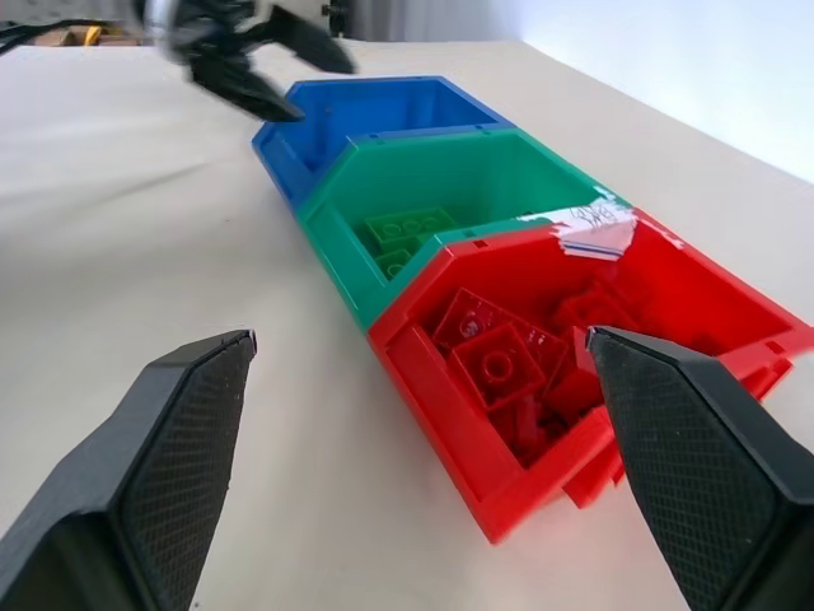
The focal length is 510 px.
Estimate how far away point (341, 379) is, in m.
0.274
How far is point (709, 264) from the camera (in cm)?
27.2
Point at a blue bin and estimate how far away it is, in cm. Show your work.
Pixel: (346, 111)
Edges: (262, 161), (454, 85)
Span in the image = √((454 − 262)² + (161 − 85)²) = 206 px
Actual span ≈ 17.5 cm
Distance from the camera = focal length × actual span ÷ span in the image = 510 × 17.5 ÷ 206 = 43.3 cm
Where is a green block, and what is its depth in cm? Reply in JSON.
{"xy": [476, 183], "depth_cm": 37.9}
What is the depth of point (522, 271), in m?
0.274
